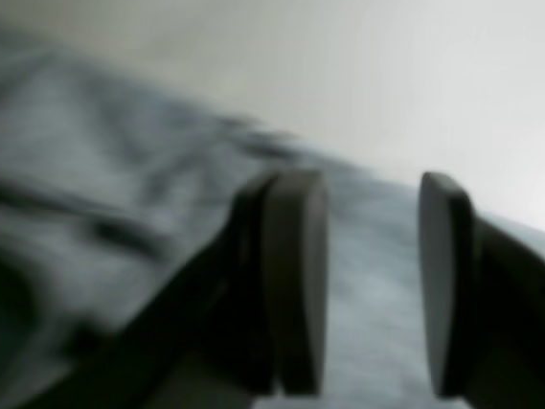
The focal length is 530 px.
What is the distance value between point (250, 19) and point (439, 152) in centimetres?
11.9

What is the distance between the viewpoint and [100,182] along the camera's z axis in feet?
0.843

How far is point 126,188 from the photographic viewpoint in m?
0.257

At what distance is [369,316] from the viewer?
0.813 ft

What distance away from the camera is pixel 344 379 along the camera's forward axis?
0.749ft

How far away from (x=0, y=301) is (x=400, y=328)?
17.6cm

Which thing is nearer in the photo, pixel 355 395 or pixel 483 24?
pixel 355 395

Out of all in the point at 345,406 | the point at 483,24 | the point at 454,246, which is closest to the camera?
the point at 454,246

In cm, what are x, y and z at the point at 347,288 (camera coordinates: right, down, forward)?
(3.7, 4.1, 25.4)

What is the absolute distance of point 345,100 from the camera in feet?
0.910

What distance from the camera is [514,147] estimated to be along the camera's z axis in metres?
0.279

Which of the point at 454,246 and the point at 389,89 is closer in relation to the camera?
the point at 454,246

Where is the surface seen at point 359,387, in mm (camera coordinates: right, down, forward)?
(39, 82, 227)

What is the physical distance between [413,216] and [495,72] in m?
0.104

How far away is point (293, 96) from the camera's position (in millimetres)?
276

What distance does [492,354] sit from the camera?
0.080m

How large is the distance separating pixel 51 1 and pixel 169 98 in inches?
2.71

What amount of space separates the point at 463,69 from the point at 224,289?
0.808 ft

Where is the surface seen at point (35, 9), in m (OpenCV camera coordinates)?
(-0.106, -0.089, 0.276)

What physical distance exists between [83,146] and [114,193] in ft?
0.086

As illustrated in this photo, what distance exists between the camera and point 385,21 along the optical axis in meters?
0.287

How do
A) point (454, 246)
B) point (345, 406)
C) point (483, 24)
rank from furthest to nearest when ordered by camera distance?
point (483, 24), point (345, 406), point (454, 246)

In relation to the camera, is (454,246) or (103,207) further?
(103,207)
